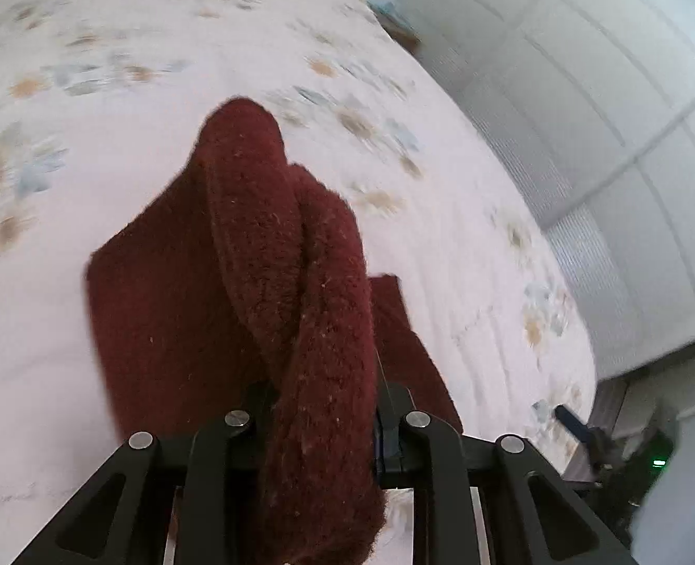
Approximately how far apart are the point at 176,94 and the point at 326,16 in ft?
2.211

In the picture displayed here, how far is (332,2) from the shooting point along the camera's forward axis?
795mm

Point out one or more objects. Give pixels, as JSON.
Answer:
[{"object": "pink floral bedspread", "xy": [63, 131]}, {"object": "dark red fuzzy garment", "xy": [271, 261]}]

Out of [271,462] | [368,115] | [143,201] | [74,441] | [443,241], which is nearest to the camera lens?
[271,462]

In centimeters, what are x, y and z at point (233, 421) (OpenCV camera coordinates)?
(-2.9, 3.6, 7.3)

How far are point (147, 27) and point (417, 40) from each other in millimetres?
1531

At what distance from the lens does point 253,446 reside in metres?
0.069

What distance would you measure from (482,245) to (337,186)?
0.262 meters

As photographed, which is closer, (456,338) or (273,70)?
(456,338)

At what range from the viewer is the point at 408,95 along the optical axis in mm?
645

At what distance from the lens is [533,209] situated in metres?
1.200

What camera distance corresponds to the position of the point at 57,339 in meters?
0.187

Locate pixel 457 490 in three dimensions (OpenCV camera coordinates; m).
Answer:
(0.023, 0.042, 0.053)

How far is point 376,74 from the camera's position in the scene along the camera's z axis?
24.76 inches

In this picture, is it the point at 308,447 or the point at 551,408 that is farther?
the point at 551,408

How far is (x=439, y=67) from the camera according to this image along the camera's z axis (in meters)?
1.374

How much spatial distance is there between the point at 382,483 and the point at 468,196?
56.4 cm

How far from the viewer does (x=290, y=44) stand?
540mm
